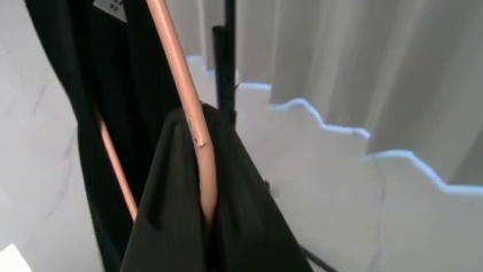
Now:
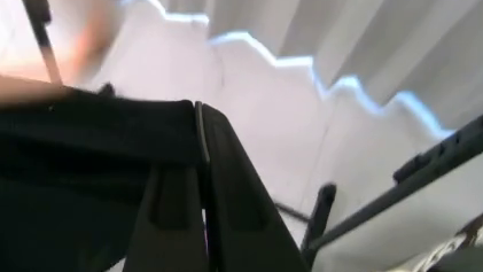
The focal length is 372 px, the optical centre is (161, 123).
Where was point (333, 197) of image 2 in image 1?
out of view
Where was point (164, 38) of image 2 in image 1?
[321, 146]
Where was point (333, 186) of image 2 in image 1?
out of view
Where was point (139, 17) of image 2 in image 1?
[297, 122]
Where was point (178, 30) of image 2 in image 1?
[336, 138]
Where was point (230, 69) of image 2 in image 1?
[390, 186]
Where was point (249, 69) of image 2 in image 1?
[413, 189]
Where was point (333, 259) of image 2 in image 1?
out of view
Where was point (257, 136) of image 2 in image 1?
[420, 264]
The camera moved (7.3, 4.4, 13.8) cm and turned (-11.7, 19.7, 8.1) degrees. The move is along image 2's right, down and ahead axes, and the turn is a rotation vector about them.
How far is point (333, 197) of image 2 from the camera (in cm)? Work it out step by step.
Same point in image 1: out of view, so can't triangulate
Estimated depth ≈ 99.5 cm
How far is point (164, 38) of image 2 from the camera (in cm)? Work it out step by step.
Same point in image 1: (321, 146)
Lens distortion: small
Without the rotation = (321, 146) rotated by (11.7, -19.7, -8.1) degrees = (182, 58)
Parallax in y = 58 − 38 = 20 px
Pixels from centre = 58 − 123 = -65 px
Depth = (focal length × move down − pixels from centre × move ahead) / parallax = (372 × 4.4 − (-65) × 13.8) / 20 = (1636.8 − (-897)) / 20 = 2533.8 / 20 = 126.7 cm
